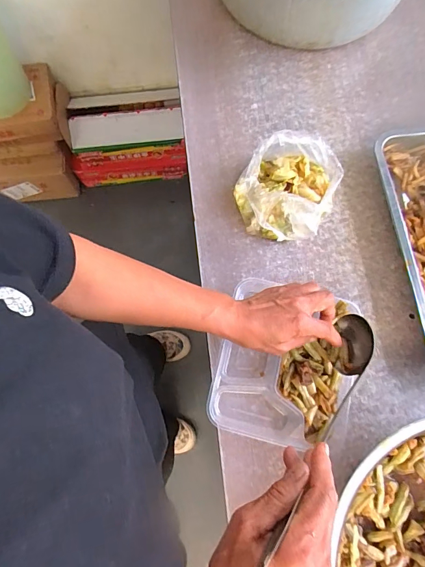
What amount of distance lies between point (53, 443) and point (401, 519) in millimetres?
446

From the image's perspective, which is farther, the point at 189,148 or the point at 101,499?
the point at 189,148

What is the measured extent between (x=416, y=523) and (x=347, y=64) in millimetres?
729

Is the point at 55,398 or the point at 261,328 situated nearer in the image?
the point at 55,398

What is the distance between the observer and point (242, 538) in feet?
0.839

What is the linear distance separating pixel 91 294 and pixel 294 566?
268 millimetres

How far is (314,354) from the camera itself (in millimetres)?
502

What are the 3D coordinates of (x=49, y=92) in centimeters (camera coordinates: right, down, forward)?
(-51.4, -60.0, 113.9)

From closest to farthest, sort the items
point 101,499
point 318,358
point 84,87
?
point 101,499 < point 318,358 < point 84,87

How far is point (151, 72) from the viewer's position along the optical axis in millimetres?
1294

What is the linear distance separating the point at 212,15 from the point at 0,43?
0.631 m

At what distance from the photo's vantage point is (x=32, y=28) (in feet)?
3.503

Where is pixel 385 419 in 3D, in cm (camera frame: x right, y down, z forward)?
(24.1, 18.9, 50.5)

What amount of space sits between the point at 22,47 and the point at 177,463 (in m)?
1.402

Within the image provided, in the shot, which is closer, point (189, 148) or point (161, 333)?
point (189, 148)

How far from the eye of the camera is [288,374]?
1.629 feet

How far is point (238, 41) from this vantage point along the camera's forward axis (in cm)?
68.4

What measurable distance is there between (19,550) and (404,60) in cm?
87.9

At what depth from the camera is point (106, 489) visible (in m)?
0.194

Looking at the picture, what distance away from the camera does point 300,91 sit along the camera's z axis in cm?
65.2

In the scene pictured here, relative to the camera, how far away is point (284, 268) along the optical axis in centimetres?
56.1

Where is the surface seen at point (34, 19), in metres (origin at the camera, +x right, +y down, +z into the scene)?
(-0.510, -0.758, 1.040)

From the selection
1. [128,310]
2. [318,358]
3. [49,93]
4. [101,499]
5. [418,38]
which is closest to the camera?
[101,499]
